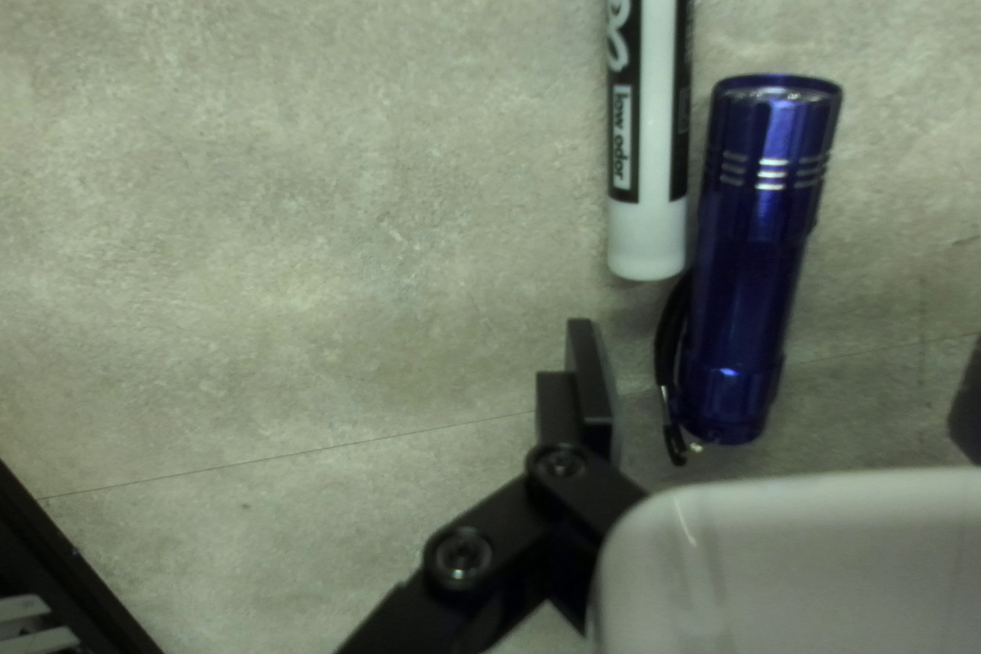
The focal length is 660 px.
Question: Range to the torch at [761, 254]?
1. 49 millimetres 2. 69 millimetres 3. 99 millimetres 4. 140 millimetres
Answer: 4

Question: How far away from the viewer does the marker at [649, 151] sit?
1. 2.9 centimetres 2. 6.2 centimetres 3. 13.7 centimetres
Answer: 3

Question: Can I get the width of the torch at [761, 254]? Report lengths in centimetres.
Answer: 2.3 centimetres

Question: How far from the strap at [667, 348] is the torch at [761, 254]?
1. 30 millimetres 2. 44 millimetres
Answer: 2

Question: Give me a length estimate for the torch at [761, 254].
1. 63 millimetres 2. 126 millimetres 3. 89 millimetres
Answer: 3

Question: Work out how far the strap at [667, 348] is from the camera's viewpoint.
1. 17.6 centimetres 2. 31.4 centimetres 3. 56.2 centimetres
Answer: 1

